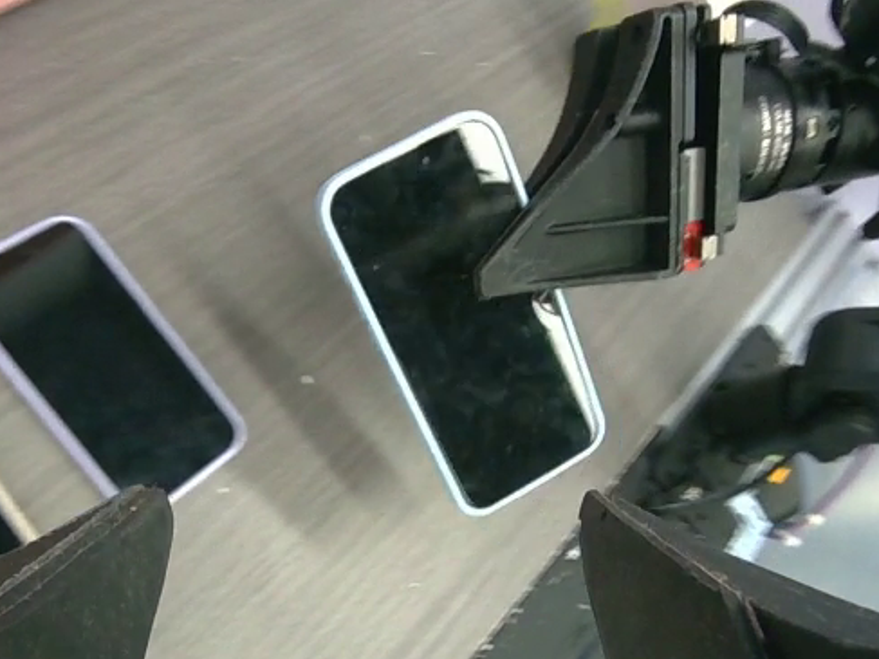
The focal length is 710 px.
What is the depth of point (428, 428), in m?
0.31
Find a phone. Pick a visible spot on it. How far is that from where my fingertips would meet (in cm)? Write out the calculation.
Where the fingertips would meet: at (373, 502), depth: about 14.9 cm
Phone: at (493, 380), depth: about 30.9 cm
Forward = object depth - fingertip depth = 30.9 - 14.9 = 16.0 cm
Right of the fingertips: about 4.9 cm
Down from the fingertips: about -3.4 cm
Distance = sqrt(forward^2 + right^2 + down^2) = sqrt(16.0^2 + 4.9^2 + (-3.4)^2) = 17.1 cm
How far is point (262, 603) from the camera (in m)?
0.37
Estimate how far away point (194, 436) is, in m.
0.36
